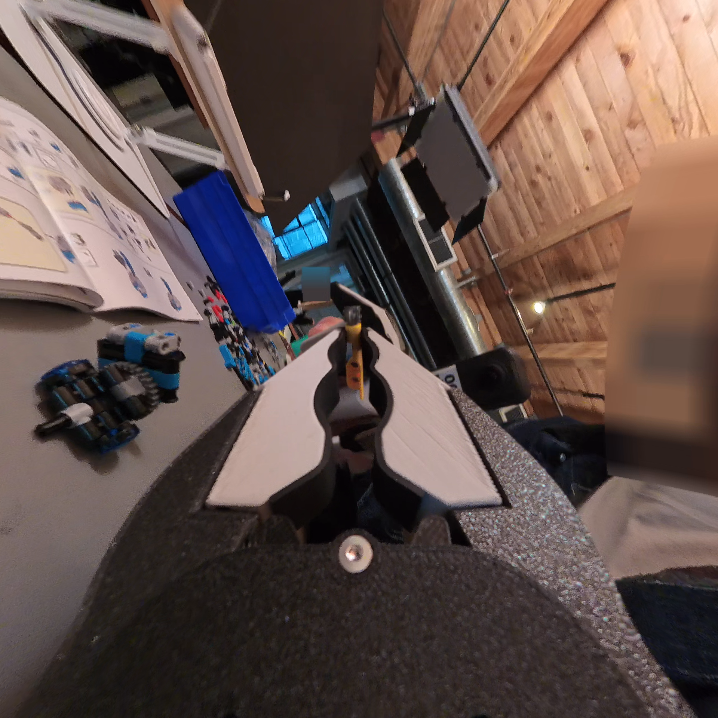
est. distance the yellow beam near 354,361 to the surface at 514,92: 344.4 centimeters.
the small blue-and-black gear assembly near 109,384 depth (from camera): 13.0 centimeters.
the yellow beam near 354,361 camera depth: 14.0 centimeters.
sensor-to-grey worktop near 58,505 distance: 10.5 centimeters.
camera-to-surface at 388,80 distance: 400.0 centimeters.
